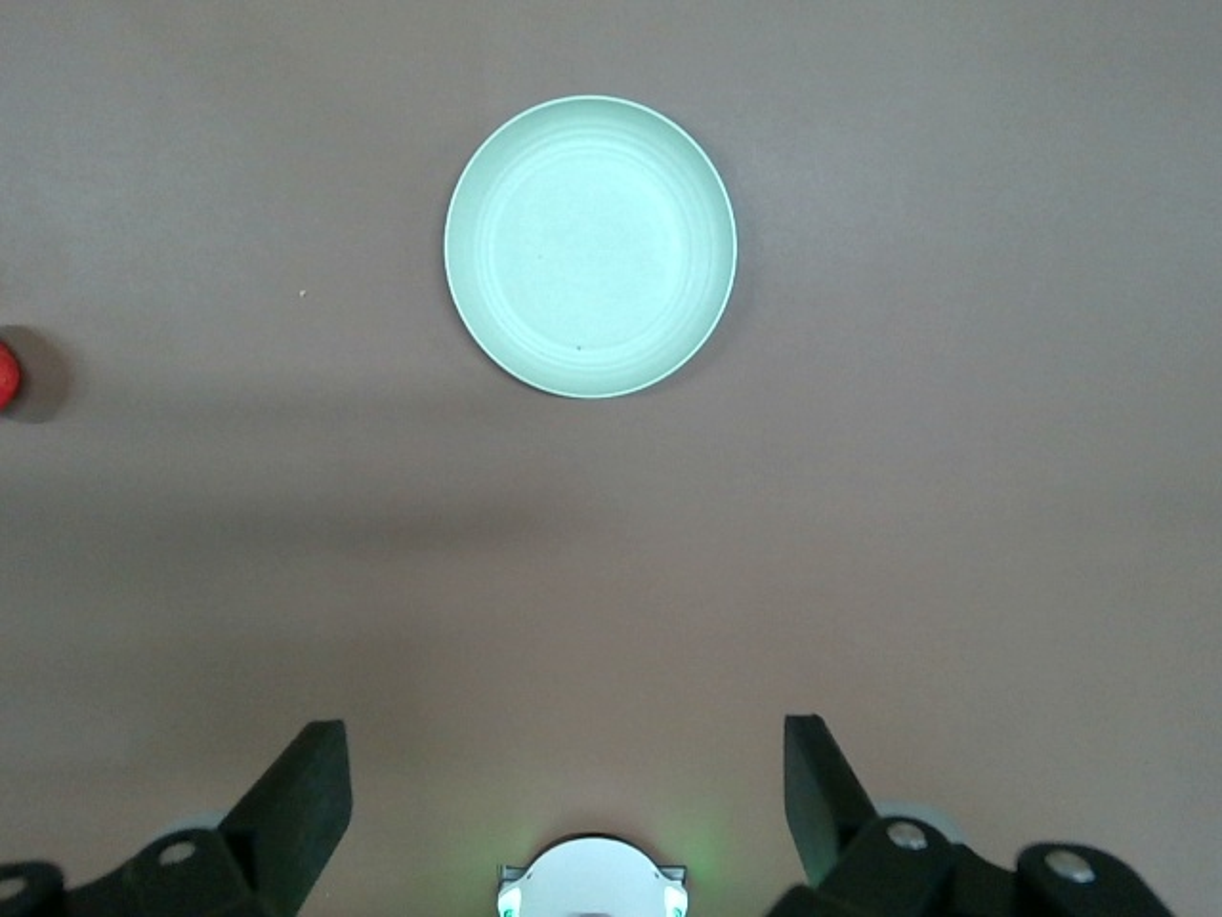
> The green plate less wide than 47 cm? Answer yes or no.
yes
